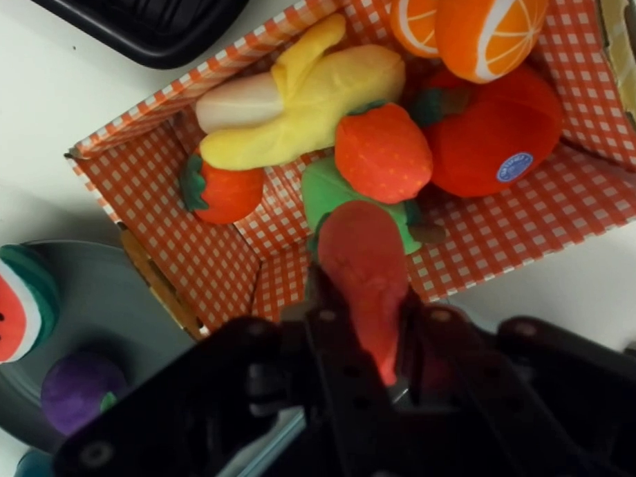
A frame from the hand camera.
Give me the range from the camera to the plush banana.
[1] 11.2 in
[2] 17.2 in
[3] 26.4 in
=> 1
how wide the strawberry is?
[1] 0.6 in
[2] 1.1 in
[3] 1.9 in
[4] 3.5 in
=> 3
How far is the plush banana @ (312, 104) away from the box @ (181, 220)?
[1] 4.4 in
[2] 7.7 in
[3] 2.5 in
=> 1
